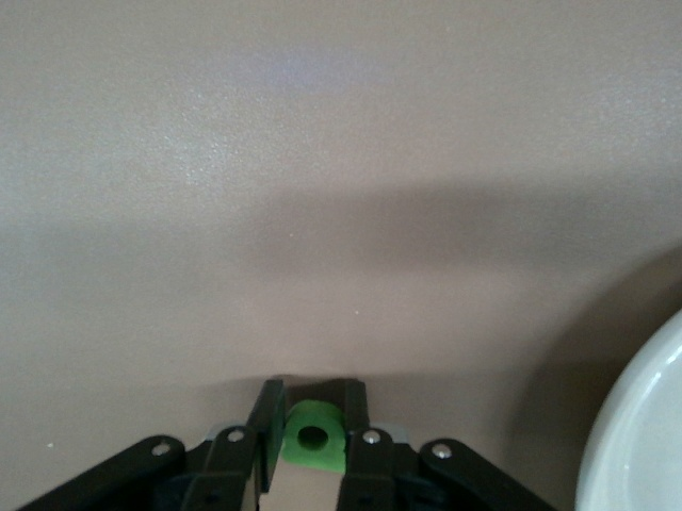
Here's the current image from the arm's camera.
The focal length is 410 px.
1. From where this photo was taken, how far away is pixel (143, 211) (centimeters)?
I'd estimate 15 cm.
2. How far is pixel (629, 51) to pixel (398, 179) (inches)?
Around 3 in, point to point.
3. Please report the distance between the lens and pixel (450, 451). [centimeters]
It's about 11 cm away.
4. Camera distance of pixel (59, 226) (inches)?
Estimated at 6 in.
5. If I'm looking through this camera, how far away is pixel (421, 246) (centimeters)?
15 cm from the camera.
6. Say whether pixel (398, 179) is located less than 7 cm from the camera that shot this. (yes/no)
no
